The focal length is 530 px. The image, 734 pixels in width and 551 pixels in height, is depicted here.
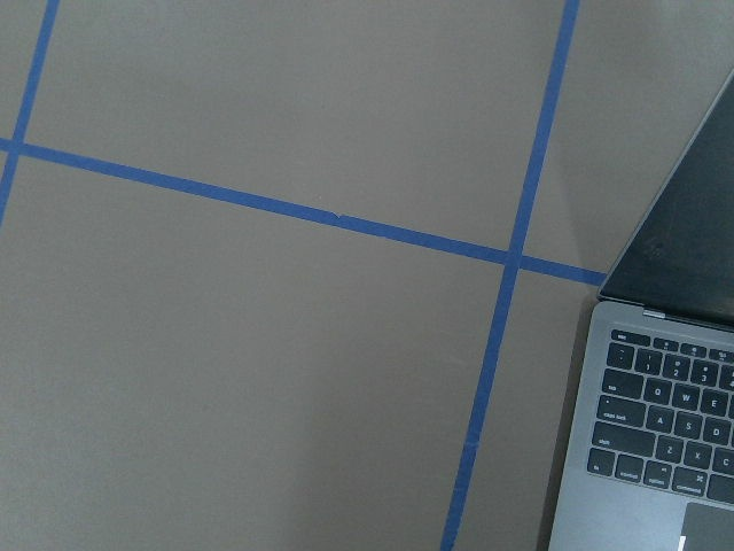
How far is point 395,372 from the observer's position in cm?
39.3

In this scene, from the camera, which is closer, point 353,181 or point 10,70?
point 353,181

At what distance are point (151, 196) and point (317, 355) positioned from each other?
0.179 meters

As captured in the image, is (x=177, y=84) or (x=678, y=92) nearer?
(x=678, y=92)

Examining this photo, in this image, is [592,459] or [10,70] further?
[10,70]

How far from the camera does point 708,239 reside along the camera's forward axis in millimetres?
319

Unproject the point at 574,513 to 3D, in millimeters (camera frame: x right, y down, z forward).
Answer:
(144, 164, 369)

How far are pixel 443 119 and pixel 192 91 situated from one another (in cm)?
19.7

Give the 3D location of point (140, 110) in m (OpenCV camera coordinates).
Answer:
(-0.179, -0.132, 0.420)

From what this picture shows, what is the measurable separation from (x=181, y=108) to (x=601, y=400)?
381 mm

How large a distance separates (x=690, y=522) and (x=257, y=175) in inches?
15.56

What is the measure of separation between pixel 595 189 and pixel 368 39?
204 mm

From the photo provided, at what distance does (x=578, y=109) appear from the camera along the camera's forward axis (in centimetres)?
39.1

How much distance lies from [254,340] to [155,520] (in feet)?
0.510

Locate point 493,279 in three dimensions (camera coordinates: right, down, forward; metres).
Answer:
(0.093, 0.001, 0.390)

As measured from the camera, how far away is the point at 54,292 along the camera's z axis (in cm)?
41.9

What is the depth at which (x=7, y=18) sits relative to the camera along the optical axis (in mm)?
433

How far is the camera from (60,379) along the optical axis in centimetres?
41.5

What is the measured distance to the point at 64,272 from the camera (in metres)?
0.419

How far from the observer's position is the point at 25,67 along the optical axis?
0.430m

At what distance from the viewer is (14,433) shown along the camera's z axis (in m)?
0.415
